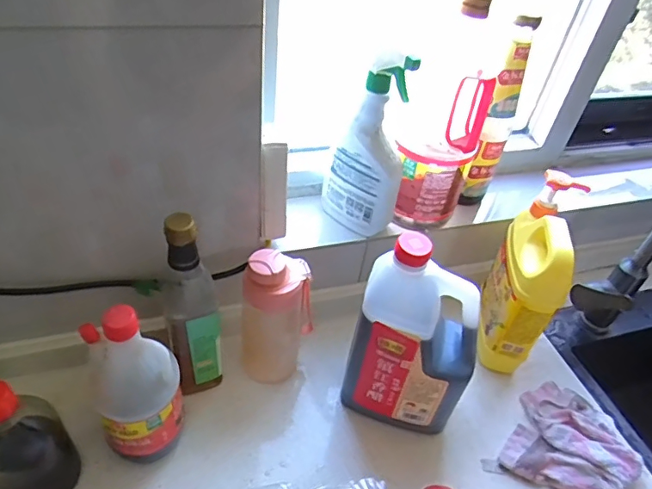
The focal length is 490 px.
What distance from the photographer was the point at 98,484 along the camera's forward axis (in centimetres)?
54.8

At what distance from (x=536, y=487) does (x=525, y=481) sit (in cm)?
1.4

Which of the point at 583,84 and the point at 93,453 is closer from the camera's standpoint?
the point at 93,453

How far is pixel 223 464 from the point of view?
0.57 m

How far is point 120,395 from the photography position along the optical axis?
48.5cm

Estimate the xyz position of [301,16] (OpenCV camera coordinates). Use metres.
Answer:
(-0.051, -0.474, 1.029)

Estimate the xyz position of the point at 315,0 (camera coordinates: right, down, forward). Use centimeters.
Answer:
(-2.2, -50.6, 102.5)

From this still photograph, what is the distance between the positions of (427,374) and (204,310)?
27.3 cm

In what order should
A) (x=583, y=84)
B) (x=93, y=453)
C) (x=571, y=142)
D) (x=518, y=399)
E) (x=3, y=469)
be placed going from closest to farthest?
(x=3, y=469)
(x=93, y=453)
(x=518, y=399)
(x=583, y=84)
(x=571, y=142)

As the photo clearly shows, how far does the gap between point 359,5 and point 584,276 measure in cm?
69.2

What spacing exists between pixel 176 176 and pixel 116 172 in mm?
67

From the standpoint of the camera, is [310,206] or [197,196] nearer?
[197,196]

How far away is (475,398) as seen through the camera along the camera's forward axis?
671 mm

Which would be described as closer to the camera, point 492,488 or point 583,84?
point 492,488

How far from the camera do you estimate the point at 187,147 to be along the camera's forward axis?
589mm

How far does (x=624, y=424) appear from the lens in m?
0.66

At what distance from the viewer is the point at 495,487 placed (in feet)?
1.94

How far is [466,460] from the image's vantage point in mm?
612

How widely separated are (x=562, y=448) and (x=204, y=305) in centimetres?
46.9

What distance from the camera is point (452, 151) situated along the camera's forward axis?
0.62m

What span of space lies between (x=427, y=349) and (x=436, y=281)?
79 mm

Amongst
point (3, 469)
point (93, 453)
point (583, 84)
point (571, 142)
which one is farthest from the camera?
point (571, 142)

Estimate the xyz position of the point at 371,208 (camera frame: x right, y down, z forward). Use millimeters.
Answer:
(60, -47, 653)
